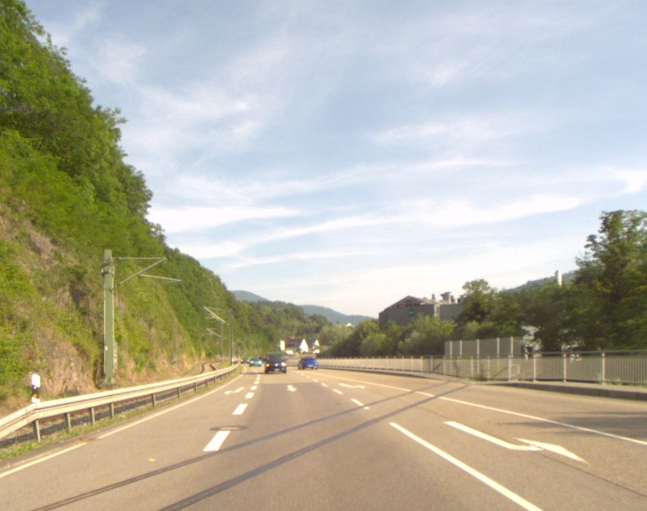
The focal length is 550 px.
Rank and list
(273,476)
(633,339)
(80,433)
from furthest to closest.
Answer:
(633,339), (80,433), (273,476)

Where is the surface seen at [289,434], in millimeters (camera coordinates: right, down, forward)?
(-717, 3814, 11233)

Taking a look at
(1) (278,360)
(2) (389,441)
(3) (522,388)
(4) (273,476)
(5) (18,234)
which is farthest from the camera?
(1) (278,360)

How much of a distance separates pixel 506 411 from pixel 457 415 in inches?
51.9

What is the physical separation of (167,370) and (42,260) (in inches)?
825

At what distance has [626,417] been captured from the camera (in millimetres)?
11304

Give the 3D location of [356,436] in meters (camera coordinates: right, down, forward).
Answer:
(0.65, 3.61, 10.49)

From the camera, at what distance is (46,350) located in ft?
80.4

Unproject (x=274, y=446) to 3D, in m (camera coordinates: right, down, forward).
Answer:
(-0.92, 3.61, 9.94)

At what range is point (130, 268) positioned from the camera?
173ft

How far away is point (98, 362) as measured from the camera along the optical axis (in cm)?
3033

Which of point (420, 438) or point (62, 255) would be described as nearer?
point (420, 438)

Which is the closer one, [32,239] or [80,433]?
[80,433]

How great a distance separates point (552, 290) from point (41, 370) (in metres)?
60.5

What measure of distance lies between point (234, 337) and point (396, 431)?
59.1 meters

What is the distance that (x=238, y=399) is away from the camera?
21059 mm

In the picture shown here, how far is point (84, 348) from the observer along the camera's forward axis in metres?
28.2

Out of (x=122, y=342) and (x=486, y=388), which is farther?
(x=122, y=342)

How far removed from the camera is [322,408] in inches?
621

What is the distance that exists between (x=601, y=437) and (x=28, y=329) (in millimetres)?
22808

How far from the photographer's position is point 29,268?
28714 millimetres

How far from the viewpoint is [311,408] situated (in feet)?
53.1

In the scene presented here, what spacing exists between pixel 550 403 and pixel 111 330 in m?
23.8
